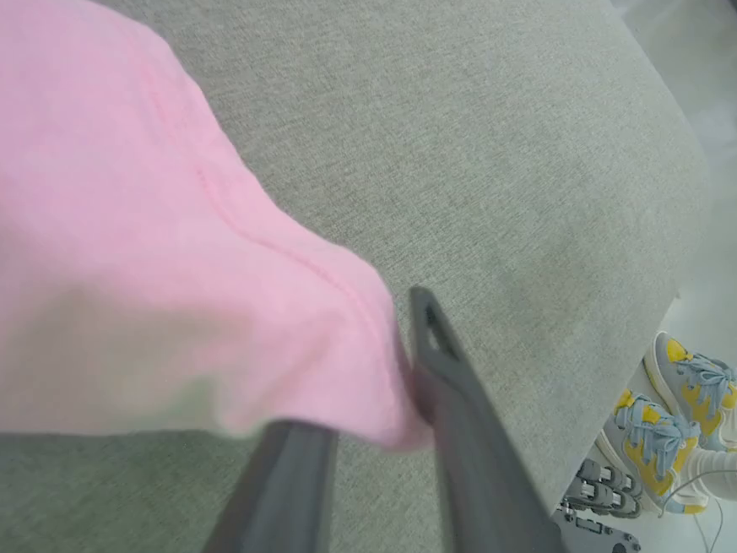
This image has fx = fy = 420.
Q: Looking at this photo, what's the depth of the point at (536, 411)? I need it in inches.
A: 7.5 inches
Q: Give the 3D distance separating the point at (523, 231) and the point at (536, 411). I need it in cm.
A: 8.8 centimeters
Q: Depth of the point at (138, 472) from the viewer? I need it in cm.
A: 11.2 centimeters
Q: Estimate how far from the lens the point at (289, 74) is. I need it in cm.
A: 16.9 centimeters
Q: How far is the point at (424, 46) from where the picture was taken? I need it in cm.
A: 21.1 centimeters
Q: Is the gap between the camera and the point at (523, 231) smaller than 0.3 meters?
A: yes
